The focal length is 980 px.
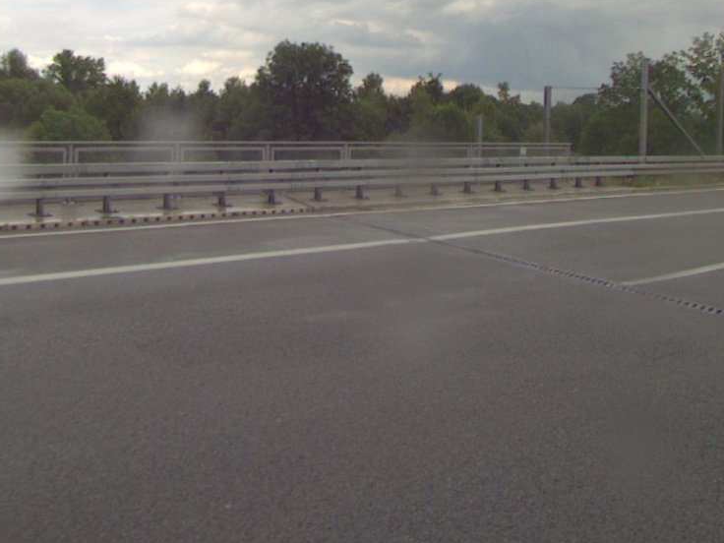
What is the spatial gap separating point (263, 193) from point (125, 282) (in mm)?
11314

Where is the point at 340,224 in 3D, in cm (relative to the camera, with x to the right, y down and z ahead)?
(-34, -70, 1542)

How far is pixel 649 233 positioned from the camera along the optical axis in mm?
15056

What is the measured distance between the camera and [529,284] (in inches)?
387

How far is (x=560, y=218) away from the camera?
56.0ft

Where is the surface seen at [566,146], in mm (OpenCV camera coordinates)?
(5902, -3595, 29671)

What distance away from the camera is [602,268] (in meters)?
11.2

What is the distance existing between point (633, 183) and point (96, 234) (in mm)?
19477

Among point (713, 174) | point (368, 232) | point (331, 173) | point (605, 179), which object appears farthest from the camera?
point (713, 174)

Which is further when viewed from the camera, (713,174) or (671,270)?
(713,174)

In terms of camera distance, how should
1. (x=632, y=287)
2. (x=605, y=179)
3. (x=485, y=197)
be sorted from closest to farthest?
(x=632, y=287) → (x=485, y=197) → (x=605, y=179)

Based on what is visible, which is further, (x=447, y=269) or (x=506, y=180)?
(x=506, y=180)

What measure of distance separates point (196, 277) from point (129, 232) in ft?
14.6

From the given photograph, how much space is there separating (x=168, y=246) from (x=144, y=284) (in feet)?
10.7

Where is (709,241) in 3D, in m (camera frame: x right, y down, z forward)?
(4.68, -0.45, 14.26)

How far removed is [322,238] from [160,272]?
415 centimetres

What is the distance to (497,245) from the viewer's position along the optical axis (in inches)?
509

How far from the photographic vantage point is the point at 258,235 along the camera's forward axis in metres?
13.7

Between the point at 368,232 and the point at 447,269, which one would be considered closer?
the point at 447,269

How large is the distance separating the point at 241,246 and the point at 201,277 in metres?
2.61

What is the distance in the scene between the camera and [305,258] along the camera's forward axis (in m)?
11.1

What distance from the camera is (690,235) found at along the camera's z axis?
590 inches

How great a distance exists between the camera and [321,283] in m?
9.49
